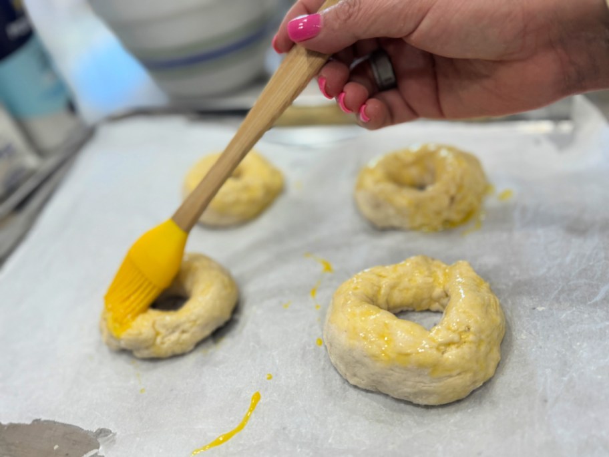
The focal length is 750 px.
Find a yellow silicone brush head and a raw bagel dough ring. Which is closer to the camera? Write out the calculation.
Yellow silicone brush head: pixel (144, 274), depth ≈ 43.5 cm
Raw bagel dough ring: pixel (409, 341), depth ≈ 37.6 cm
Compare the depths: 37.6 < 43.5
Answer: raw bagel dough ring
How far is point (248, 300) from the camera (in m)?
0.454
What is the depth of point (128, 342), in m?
0.422
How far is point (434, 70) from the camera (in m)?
0.445
